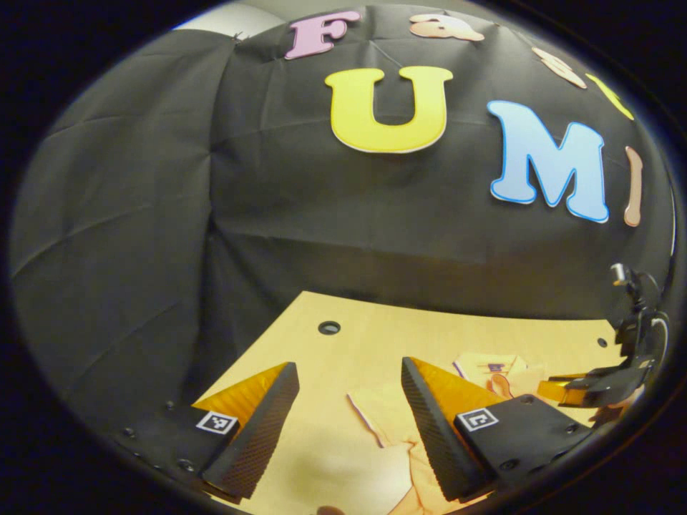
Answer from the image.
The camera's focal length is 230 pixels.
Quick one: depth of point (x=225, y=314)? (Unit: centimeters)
90.4cm
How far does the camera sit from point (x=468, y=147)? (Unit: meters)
0.466m
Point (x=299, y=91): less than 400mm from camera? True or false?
false
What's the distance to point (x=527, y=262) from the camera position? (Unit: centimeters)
49.1cm
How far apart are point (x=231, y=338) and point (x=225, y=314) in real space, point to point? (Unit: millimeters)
152mm
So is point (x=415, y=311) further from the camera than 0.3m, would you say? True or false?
true
